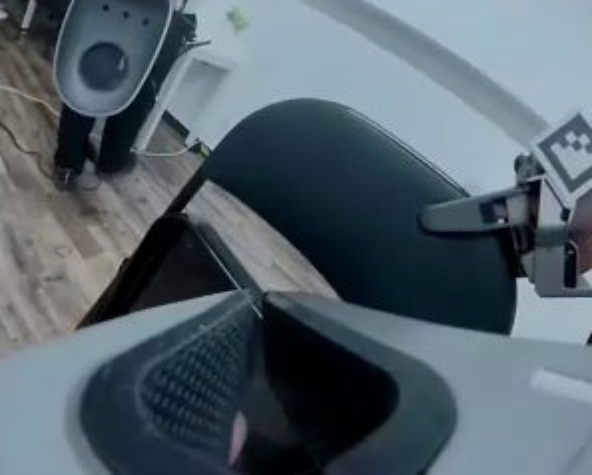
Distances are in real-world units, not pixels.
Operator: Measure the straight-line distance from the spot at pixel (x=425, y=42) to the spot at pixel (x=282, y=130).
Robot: 1.67 metres
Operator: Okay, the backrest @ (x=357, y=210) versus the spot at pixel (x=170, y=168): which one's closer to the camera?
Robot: The backrest @ (x=357, y=210)
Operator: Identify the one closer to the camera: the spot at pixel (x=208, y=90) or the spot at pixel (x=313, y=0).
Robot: The spot at pixel (x=313, y=0)
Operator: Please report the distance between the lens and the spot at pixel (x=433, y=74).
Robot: 1.55 metres
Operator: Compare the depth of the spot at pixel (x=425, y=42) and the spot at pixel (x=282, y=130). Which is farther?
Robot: The spot at pixel (x=425, y=42)
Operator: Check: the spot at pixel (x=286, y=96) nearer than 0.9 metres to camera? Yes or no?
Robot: No
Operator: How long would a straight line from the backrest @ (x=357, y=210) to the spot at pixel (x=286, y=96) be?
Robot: 1.77 metres
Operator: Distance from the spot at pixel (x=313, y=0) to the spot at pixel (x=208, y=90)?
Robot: 1.02 metres
